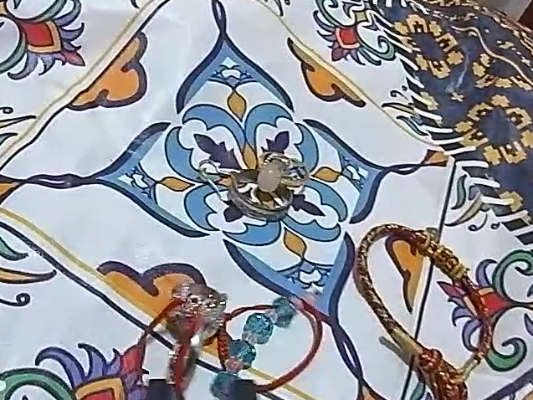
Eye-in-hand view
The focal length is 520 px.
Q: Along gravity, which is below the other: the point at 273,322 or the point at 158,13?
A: The point at 273,322
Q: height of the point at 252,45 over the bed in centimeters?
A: Approx. 2.0 cm
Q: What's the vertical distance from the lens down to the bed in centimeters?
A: Approx. 11.7 cm
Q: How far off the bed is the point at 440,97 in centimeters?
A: Approx. 1.6 cm
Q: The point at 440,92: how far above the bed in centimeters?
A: Approx. 1.7 cm
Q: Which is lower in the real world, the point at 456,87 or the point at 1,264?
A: The point at 1,264
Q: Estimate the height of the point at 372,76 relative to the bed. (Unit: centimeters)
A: Approx. 1.6 cm
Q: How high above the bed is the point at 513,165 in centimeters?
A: Approx. 2.6 cm
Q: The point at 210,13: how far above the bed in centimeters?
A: Approx. 2.6 cm
